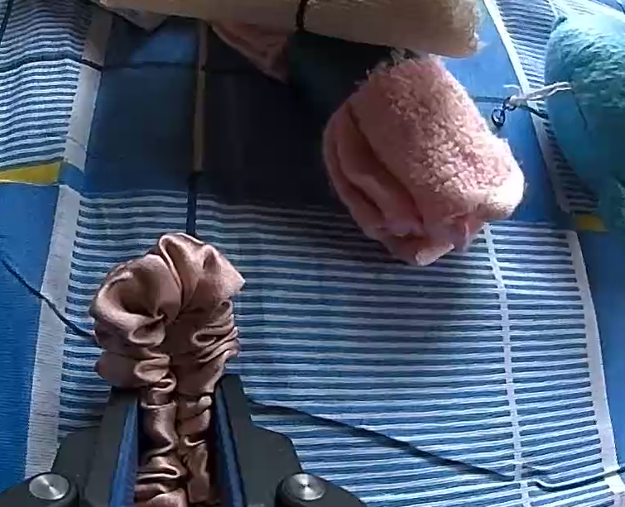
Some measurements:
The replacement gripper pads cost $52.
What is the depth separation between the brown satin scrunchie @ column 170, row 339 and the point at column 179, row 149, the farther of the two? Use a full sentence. The depth offset of the point at column 179, row 149 relative to the brown satin scrunchie @ column 170, row 339 is 3.8 cm.
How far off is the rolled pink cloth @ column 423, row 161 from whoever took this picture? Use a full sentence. From where the picture was taken, the rolled pink cloth @ column 423, row 161 is about 12.5 cm away.
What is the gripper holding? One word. Scrunchie
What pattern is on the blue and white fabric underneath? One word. Stripes
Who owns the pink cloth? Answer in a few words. Can't tell from the photo.
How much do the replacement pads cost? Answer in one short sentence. The replacement pads cost $52.
